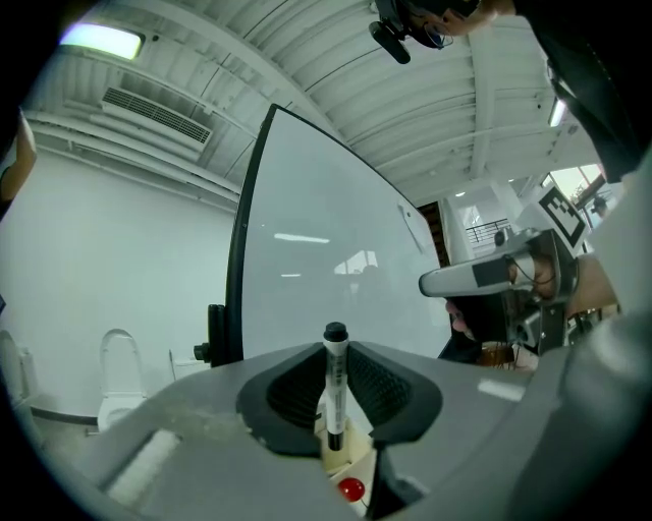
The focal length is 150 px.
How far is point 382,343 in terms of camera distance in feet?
1.074

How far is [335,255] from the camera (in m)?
0.307

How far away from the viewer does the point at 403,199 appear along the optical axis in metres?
0.740

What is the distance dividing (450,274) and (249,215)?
0.869 ft

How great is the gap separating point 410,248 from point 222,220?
6.722ft

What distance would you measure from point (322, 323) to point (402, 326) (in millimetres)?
287

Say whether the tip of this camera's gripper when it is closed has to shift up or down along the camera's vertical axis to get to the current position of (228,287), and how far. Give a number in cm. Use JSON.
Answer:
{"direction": "up", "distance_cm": 2.3}

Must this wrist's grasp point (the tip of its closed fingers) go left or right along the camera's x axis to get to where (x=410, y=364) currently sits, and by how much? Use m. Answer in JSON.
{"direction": "right", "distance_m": 0.033}

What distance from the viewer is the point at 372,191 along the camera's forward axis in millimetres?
508

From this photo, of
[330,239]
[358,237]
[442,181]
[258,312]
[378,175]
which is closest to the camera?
[258,312]

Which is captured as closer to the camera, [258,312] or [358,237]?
[258,312]

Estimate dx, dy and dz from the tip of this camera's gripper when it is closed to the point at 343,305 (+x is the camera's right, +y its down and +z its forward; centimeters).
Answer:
(1.9, 2.8, 17.6)

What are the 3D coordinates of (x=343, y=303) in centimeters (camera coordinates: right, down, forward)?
(2.8, 7.8, 28.7)

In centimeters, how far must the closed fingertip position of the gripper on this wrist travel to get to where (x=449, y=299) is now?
13.3

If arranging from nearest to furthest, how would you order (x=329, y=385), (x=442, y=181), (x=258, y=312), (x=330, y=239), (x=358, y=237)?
(x=329, y=385), (x=258, y=312), (x=330, y=239), (x=358, y=237), (x=442, y=181)

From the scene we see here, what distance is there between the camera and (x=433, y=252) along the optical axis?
846 millimetres

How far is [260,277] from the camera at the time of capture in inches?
7.95

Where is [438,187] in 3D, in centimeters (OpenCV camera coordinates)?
(159.7, -110.7, 183.9)

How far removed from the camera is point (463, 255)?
5.859 ft

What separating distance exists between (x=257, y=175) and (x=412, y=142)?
191.9 centimetres

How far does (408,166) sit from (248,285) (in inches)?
87.40

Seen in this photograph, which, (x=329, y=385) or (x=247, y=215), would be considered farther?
(x=247, y=215)

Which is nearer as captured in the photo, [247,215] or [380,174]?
[247,215]

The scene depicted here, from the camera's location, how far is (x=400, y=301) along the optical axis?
429 millimetres

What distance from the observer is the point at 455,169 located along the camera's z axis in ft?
5.074

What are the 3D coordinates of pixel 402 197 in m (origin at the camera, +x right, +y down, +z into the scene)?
(0.391, -0.348, 0.736)

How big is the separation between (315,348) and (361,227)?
0.349 metres
